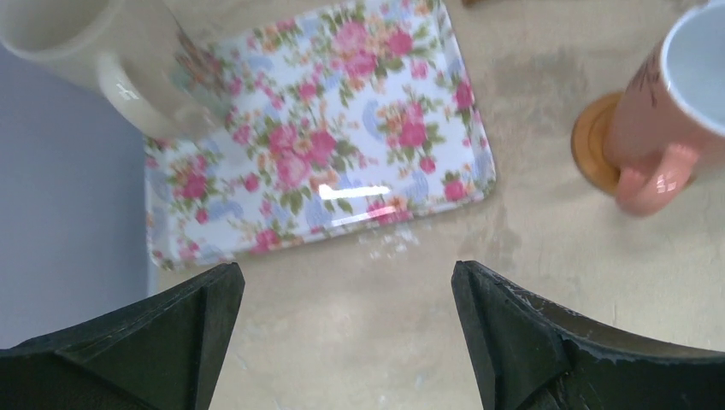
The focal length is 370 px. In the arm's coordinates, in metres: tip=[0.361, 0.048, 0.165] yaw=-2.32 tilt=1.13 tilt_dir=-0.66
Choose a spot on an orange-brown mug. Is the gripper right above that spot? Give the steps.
Orange-brown mug: pixel (665, 137)
Going straight down, the gripper lands at: (392, 294)
Error right in the picture ≈ 0.161 m
Error up in the picture ≈ 0.075 m
Picture right, in the arm's axes = (cos(yaw), sin(yaw)) = (cos(-2.32), sin(-2.32)) = (-0.681, -0.732)
Picture up, in the arm's axes = (-sin(yaw), cos(yaw)) = (0.732, -0.681)
Move = error right · picture right + error up · picture up = 0.161 · (-0.681, -0.732) + 0.075 · (0.732, -0.681) = (-0.055, -0.169) m
Target = tip + move = (0.361, 0.048) + (-0.055, -0.169) = (0.306, -0.121) m
Length of the move = √((-0.055)² + (-0.169)²) = 0.178 m
Lined up (within 0.02 m)? 0.178 ≥ 0.02, so no
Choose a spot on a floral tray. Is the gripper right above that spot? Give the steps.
Floral tray: pixel (350, 153)
Going straight down, the gripper lands at: (392, 294)
Error right in the picture ≈ -0.033 m
Error up in the picture ≈ 0.117 m
Picture right, in the arm's axes = (cos(yaw), sin(yaw)) = (cos(-2.32), sin(-2.32)) = (-0.681, -0.732)
Picture up, in the arm's axes = (-sin(yaw), cos(yaw)) = (0.732, -0.681)
Move = error right · picture right + error up · picture up = -0.033 · (-0.681, -0.732) + 0.117 · (0.732, -0.681) = (0.108, -0.056) m
Target = tip + move = (0.361, 0.048) + (0.108, -0.056) = (0.469, -0.008) m
Length of the move = √(0.108² + (-0.056)²) = 0.122 m
Lined up (within 0.02 m)? 0.122 ≥ 0.02, so no
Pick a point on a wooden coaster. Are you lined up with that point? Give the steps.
Wooden coaster: pixel (600, 172)
Going straight down, the gripper lands at: (392, 294)
Error right in the picture ≈ 0.160 m
Error up in the picture ≈ 0.086 m
Picture right, in the arm's axes = (cos(yaw), sin(yaw)) = (cos(-2.32), sin(-2.32)) = (-0.681, -0.732)
Picture up, in the arm's axes = (-sin(yaw), cos(yaw)) = (0.732, -0.681)
Move = error right · picture right + error up · picture up = 0.160 · (-0.681, -0.732) + 0.086 · (0.732, -0.681) = (-0.046, -0.176) m
Target = tip + move = (0.361, 0.048) + (-0.046, -0.176) = (0.315, -0.128) m
Length of the move = √((-0.046)² + (-0.176)²) = 0.182 m
Lined up (within 0.02 m)? 0.182 ≥ 0.02, so no
